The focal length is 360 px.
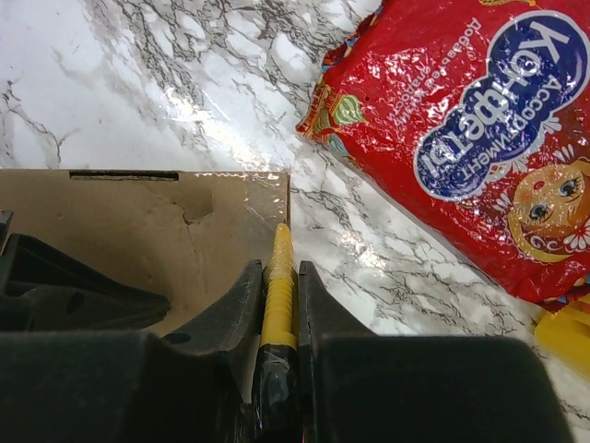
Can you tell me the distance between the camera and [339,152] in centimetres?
25.1

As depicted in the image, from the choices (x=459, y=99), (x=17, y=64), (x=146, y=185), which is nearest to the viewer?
(x=146, y=185)

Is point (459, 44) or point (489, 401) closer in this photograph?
point (489, 401)

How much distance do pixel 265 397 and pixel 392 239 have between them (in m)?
0.213

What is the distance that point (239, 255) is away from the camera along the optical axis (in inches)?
8.06

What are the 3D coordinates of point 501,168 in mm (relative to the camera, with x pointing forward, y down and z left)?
(230, -35, -130)

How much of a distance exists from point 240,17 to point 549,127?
0.220 meters

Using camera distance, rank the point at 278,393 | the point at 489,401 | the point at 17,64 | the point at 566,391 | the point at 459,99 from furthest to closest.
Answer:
the point at 566,391
the point at 17,64
the point at 459,99
the point at 278,393
the point at 489,401

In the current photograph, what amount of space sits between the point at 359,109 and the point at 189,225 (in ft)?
0.425

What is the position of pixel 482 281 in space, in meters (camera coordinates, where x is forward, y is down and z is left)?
(0.278, 0.044, -0.143)

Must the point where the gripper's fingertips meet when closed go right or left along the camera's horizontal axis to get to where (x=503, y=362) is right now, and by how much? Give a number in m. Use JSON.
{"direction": "right", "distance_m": 0.025}

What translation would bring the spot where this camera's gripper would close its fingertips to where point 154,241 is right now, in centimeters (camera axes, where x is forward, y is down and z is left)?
(5.6, -0.9, 7.5)

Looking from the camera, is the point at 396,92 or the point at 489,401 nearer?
the point at 489,401

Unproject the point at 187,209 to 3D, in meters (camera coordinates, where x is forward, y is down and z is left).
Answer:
(0.203, -0.008, 0.062)

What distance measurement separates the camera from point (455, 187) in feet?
0.773

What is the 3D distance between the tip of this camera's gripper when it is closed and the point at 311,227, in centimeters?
12.2

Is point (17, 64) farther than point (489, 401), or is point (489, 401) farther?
point (17, 64)

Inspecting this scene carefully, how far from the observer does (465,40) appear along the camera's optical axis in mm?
220

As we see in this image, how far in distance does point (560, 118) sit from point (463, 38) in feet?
0.254

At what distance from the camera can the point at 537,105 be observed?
0.219 meters

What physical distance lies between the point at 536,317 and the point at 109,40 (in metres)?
0.382

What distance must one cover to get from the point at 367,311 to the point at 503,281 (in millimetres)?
99

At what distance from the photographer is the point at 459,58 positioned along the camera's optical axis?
0.221m

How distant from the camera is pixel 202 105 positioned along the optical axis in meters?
0.261

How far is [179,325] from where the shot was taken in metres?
0.208

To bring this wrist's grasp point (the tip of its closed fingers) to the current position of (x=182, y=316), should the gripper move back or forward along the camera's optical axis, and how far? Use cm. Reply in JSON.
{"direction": "forward", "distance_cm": 5.9}

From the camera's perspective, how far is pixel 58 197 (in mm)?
203
